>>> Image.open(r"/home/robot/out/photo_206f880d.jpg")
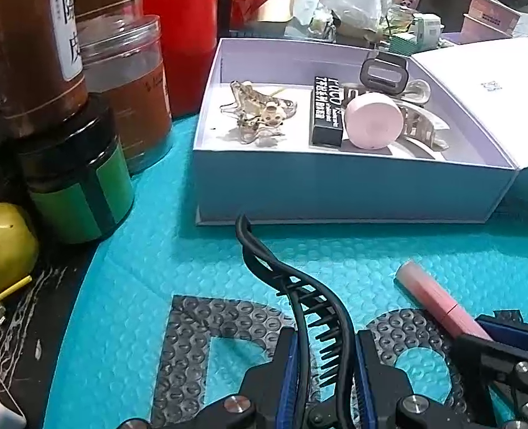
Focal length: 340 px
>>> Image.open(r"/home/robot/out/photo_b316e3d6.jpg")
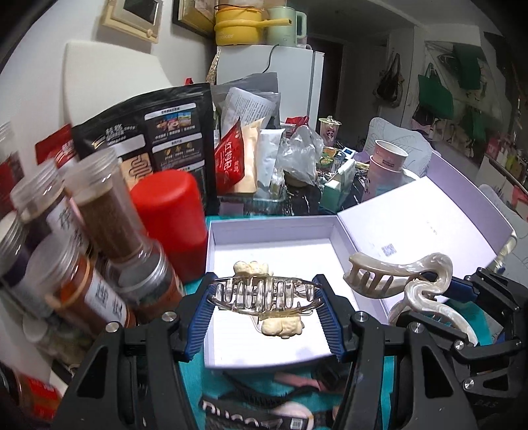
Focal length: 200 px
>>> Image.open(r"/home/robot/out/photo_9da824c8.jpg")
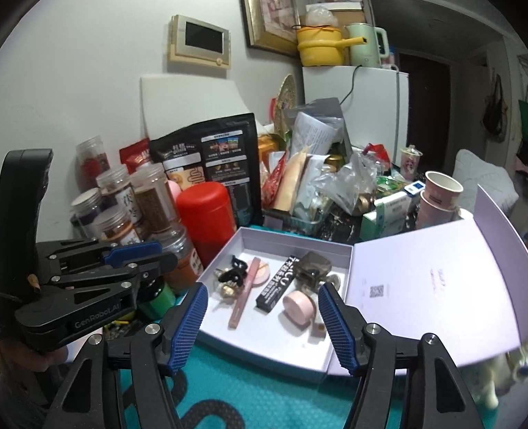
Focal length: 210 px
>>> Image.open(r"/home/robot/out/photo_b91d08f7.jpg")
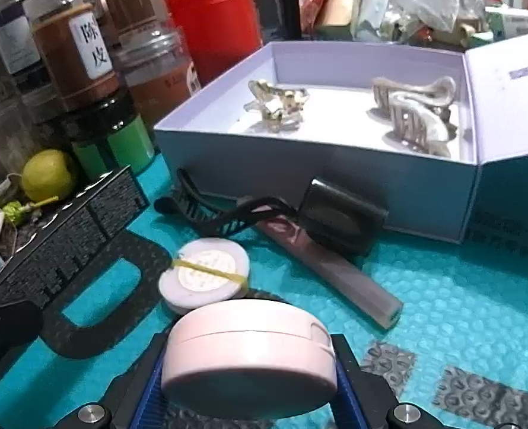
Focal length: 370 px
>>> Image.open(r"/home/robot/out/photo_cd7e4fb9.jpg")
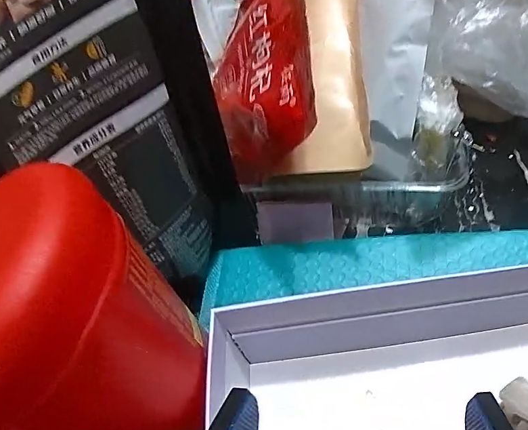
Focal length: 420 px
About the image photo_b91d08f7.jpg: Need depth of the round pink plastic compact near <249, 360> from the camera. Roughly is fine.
3 inches
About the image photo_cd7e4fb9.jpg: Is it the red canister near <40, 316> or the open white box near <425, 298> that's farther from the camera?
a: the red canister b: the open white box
b
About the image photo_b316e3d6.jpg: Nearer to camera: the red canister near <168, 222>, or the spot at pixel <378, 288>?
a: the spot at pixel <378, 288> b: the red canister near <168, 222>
a
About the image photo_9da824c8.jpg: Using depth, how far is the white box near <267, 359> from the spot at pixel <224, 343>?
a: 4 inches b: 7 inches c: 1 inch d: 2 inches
d
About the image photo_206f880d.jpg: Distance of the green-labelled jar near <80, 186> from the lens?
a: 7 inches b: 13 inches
a
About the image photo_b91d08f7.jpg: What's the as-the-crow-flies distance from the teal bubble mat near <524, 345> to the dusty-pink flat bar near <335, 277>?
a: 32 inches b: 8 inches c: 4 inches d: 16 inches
c
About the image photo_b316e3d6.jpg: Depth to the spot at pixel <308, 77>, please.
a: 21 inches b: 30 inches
b
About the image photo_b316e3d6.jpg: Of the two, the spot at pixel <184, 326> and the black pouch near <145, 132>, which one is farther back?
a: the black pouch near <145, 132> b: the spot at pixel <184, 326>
a
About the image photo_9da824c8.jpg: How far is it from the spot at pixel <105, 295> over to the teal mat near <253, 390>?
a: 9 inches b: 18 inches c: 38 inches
a
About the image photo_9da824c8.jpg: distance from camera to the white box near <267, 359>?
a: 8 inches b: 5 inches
a
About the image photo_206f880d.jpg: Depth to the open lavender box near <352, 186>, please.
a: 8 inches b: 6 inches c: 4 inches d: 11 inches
a
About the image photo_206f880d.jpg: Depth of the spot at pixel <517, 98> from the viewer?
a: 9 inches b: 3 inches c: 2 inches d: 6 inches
a
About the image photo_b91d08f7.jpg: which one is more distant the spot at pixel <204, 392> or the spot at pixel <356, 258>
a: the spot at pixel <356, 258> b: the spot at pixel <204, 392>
a
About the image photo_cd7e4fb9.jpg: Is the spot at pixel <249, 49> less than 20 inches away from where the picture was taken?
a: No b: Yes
b
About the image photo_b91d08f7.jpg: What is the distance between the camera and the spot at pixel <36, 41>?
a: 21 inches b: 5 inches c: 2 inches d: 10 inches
d
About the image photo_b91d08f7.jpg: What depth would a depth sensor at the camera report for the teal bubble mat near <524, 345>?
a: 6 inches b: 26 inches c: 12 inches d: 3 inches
a
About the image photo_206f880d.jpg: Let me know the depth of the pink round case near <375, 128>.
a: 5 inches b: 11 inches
b
